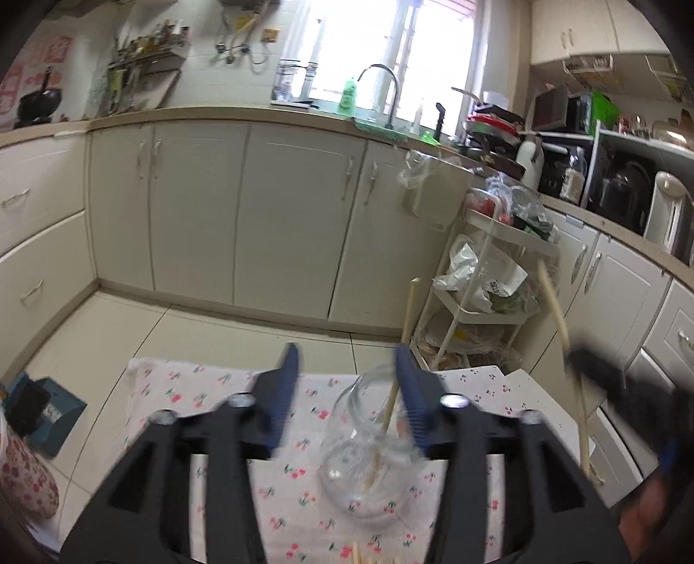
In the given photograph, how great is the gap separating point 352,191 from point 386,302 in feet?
1.437

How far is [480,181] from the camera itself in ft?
2.595

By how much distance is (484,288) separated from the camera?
72.6cm

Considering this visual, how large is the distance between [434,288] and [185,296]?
0.965 meters

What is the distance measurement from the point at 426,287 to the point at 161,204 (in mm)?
1027

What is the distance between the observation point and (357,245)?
2.964ft

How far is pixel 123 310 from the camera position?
0.840 metres

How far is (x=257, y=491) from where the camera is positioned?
16.7cm

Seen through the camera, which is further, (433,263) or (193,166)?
(433,263)

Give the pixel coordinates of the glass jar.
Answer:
(369, 456)

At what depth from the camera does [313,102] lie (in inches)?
46.52

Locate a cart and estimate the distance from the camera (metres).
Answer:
[497,228], 0.635 metres

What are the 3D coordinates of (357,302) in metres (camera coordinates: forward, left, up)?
(1.016, -0.046, -0.075)

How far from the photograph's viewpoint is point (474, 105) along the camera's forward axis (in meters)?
1.104

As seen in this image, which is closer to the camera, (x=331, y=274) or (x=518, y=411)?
(x=518, y=411)

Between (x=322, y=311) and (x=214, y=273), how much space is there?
0.442 meters

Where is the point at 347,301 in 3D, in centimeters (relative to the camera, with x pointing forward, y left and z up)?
(101.2, -0.8, -7.1)

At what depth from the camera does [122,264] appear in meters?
0.845

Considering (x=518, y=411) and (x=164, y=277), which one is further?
(x=164, y=277)
